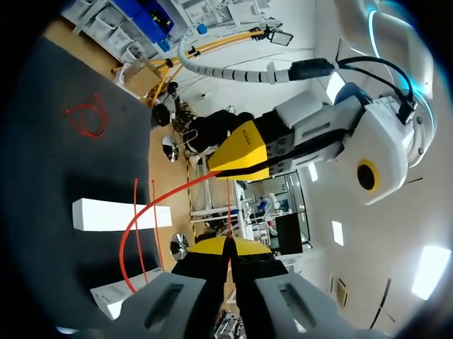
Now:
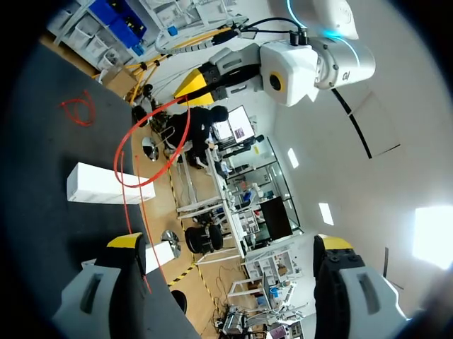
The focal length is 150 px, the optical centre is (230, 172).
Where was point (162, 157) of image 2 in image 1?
[182, 158]
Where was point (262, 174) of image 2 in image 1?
[280, 182]
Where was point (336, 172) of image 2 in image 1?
[355, 194]
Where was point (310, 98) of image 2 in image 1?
hidden
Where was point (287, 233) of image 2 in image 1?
[298, 250]
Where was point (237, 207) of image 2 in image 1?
[251, 216]
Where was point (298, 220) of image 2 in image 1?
[309, 234]
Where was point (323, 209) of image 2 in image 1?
[336, 228]
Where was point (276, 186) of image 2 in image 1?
[292, 197]
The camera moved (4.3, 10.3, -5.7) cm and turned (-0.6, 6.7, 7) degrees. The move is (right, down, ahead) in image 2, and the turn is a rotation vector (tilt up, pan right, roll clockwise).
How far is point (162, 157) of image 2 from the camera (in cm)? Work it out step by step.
In image 1: (182, 158)
Lens distortion: too large to triangulate
Depth by eye ≈ 217.3 cm
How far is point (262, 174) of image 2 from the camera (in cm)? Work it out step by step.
In image 1: (280, 182)
Lens distortion: small
Corrected for the turn = (280, 182) rotated by (0.6, -6.7, -7) degrees = (262, 175)
Parallax in y = 175 − 174 = 1 px, too small to triangulate
Depth by eye ≈ 581.4 cm
